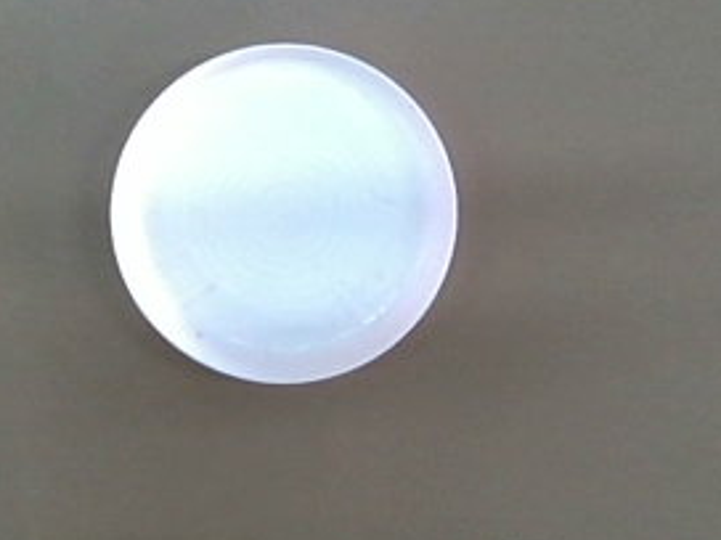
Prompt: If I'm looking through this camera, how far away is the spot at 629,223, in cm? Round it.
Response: 58

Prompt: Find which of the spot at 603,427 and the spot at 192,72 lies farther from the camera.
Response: spot at 603,427

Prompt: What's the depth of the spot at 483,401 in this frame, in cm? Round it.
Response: 60

